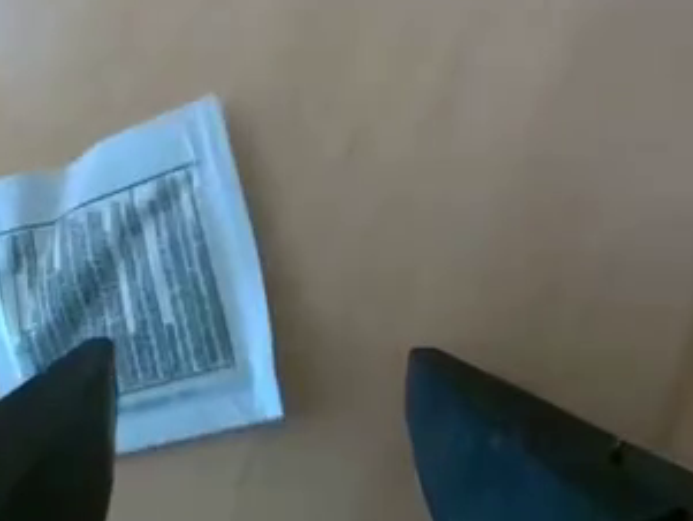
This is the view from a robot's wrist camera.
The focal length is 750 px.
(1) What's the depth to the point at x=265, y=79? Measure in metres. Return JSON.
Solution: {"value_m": 0.123}
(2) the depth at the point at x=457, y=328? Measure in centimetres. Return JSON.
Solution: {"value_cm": 11.5}
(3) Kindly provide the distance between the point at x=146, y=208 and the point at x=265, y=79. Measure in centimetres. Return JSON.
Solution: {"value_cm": 3.0}
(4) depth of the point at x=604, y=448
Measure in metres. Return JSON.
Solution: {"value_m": 0.080}
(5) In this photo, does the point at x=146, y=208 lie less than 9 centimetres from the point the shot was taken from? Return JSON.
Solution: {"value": false}
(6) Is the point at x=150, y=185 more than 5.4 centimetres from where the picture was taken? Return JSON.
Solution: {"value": true}
